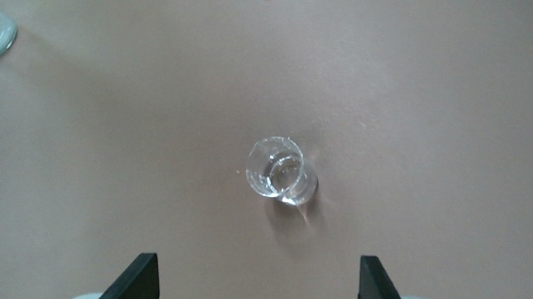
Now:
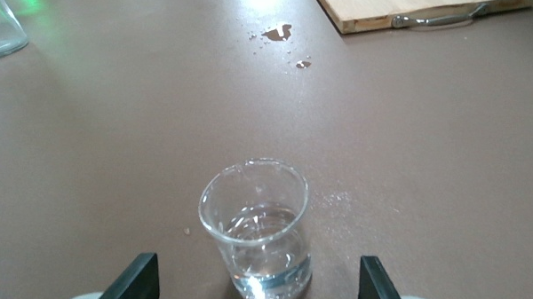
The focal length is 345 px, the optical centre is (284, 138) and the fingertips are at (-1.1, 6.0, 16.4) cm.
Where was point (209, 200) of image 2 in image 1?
[250, 169]
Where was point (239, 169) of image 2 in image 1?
[261, 145]
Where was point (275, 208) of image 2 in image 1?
[288, 154]
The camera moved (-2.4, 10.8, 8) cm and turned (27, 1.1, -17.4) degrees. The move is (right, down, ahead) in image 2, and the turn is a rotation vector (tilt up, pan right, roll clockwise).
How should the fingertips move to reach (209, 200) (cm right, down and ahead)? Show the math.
In image 1: (250, 169)
Lens distortion: small
With the camera's turn undone = (250, 169) rotated by (-27, -1.1, 17.4) degrees = (200, 336)
Parallax in y = 336 - 200 = 136 px
Pixels from centre = 336 - 138 = 198 px
Depth = (focal length * move down - pixels from centre * move ahead) / parallax = (345 * 10.8 - 198 * 8) / 136 = (3726 - 1584) / 136 = 2142 / 136 = 15.8 cm
Right of the camera = (x - centre x) * depth / focal length = (209 - 284) * 15.8 / 345 = -3.4 cm
Down from the camera = (y - centre y) * depth / focal length = (200 - 138) * 15.8 / 345 = 2.8 cm
Offset = (right, down, depth) - fingertips = (-3.4, 2.8, 15.8) - (-1.1, 6.0, 16.4) = (-2.3, -3.2, -0.6) cm
If I closed now, would that point be between the fingertips? no
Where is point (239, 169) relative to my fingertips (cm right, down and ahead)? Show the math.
In image 1: (261, 145)
Lens distortion: small
With the camera's turn undone = (261, 145) rotated by (-27, -1.1, 17.4) degrees = (223, 310)
Parallax in y = 310 - 169 = 141 px
Pixels from centre = 310 - 138 = 172 px
Depth = (focal length * move down - pixels from centre * move ahead) / parallax = (345 * 10.8 - 172 * 8) / 141 = (3726 - 1376) / 141 = 2350 / 141 = 16.7 cm
Right of the camera = (x - centre x) * depth / focal length = (239 - 284) * 16.7 / 345 = -2.2 cm
Down from the camera = (y - centre y) * depth / focal length = (169 - 138) * 16.7 / 345 = 1.5 cm
Offset = (right, down, depth) - fingertips = (-2.2, 1.5, 16.7) - (-1.1, 6.0, 16.4) = (-1.1, -4.5, 0.3) cm
If I closed now, would that point be between the fingertips? no
